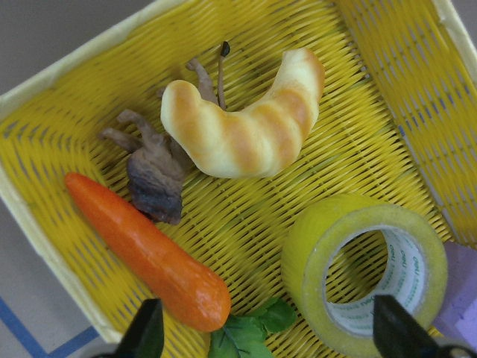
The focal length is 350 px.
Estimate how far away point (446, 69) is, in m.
0.225
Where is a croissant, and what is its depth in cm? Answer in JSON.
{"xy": [238, 127], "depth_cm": 21.8}
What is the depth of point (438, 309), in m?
0.259
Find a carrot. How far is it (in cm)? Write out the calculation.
Position in the image: (150, 254)
Edges: (69, 193), (225, 320)
Size in pixels = √((225 - 69)² + (320 - 193)²) = 201 px
Real size ≈ 13.6 cm
Distance from the camera = focal length · real size / size in pixels = 350 · 13.6 / 201 = 23.7 cm
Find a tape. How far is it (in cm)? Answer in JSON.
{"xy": [365, 276], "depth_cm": 30.7}
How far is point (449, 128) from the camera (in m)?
0.253
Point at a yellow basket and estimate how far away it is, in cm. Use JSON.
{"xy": [45, 223], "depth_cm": 19.9}
